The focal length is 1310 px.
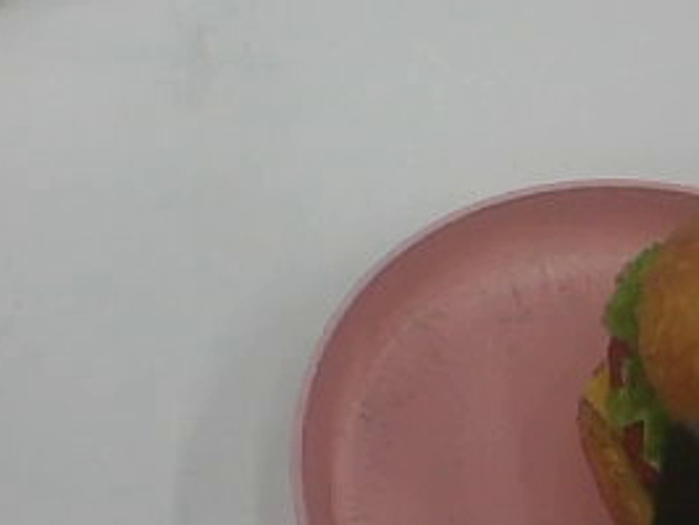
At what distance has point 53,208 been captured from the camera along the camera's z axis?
462 millimetres

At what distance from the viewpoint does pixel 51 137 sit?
0.484m

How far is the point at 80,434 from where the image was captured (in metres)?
0.406

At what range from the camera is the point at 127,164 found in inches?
18.73

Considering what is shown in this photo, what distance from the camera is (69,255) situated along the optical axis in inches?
17.67

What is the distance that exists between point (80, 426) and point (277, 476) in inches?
2.50

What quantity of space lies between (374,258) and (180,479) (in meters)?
0.103

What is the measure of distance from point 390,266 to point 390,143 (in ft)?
0.272

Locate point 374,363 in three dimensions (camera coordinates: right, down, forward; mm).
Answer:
(8, 31, 410)

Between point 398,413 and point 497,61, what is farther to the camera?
point 497,61

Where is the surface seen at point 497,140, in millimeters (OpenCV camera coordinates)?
(55, -45, 484)

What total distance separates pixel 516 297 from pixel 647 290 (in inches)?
2.92

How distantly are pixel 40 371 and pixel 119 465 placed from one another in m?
0.045

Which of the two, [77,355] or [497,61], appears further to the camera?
[497,61]

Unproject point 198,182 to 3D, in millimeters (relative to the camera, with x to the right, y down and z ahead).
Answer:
(-55, -29, 470)

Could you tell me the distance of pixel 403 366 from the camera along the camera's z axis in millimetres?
412

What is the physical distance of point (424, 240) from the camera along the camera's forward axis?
0.419m

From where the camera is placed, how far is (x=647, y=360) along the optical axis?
345 mm

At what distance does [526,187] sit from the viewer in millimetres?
469

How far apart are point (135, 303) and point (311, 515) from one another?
0.354 feet
